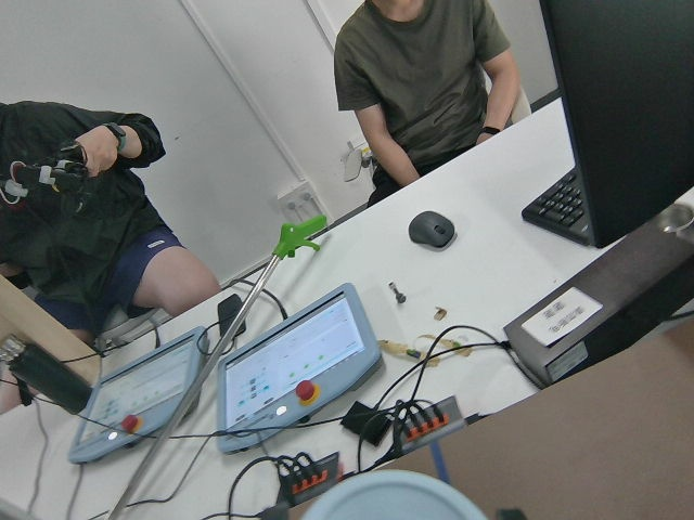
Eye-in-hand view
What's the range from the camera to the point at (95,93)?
80.4 inches
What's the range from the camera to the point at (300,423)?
28.8 inches
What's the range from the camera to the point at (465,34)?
55.5 inches
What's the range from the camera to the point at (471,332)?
29.9 inches
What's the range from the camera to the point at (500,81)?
59.2 inches
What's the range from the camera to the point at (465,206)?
40.5 inches
